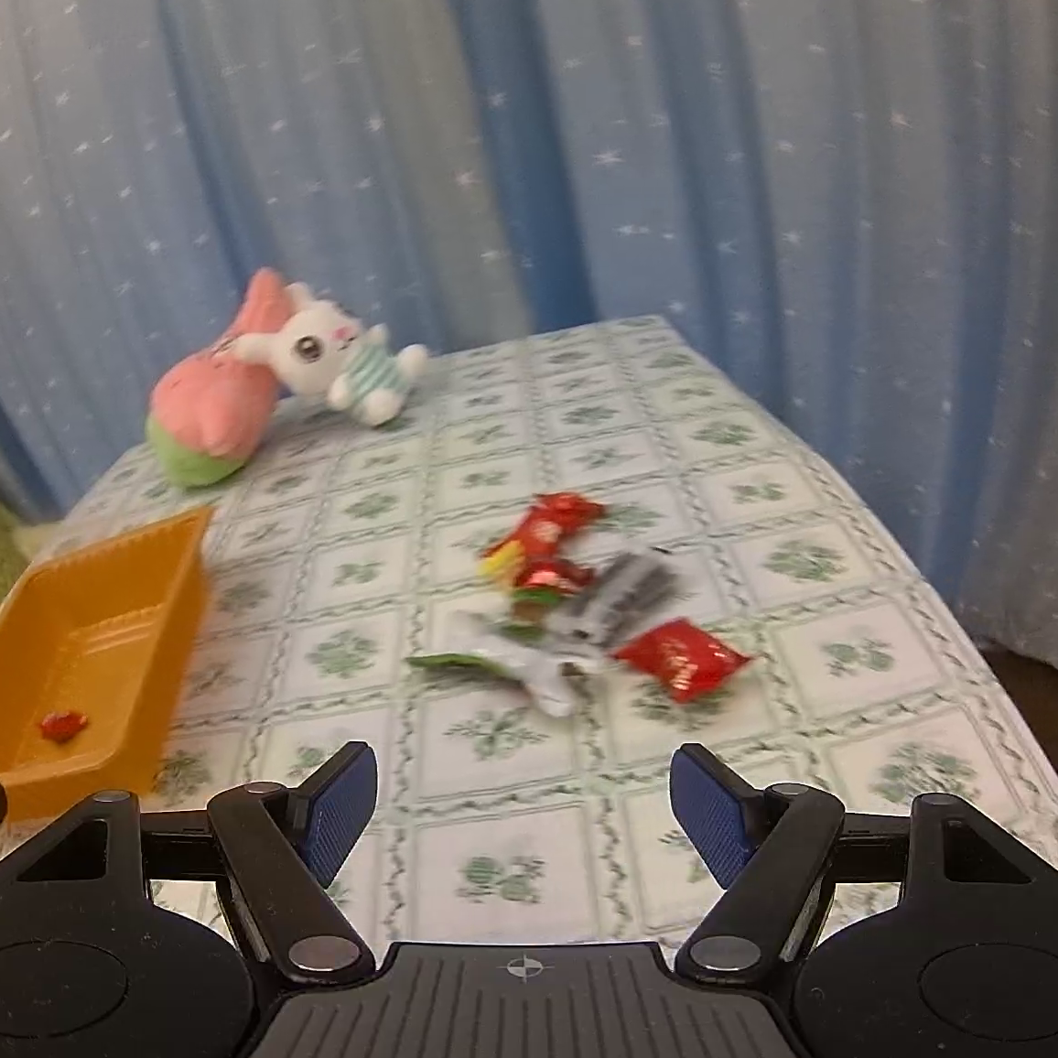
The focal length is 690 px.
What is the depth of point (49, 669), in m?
0.49
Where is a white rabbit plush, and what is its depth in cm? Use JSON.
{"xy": [324, 353], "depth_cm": 65.3}
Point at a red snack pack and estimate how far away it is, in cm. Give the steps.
Position in the image: (680, 654)
Opposite edges: (663, 682), (700, 630)
Apparent size = √((700 − 663)² + (682 − 630)²) = 64 px
Real size ≈ 3.4 cm
Distance = focal length × real size ÷ apparent size = 690 × 3.4 ÷ 64 = 36.7 cm
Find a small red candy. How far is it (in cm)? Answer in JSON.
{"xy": [59, 725], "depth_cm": 40.8}
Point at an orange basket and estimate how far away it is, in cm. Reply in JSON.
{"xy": [91, 634], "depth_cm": 52.1}
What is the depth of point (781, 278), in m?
0.82
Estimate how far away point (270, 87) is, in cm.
71.2
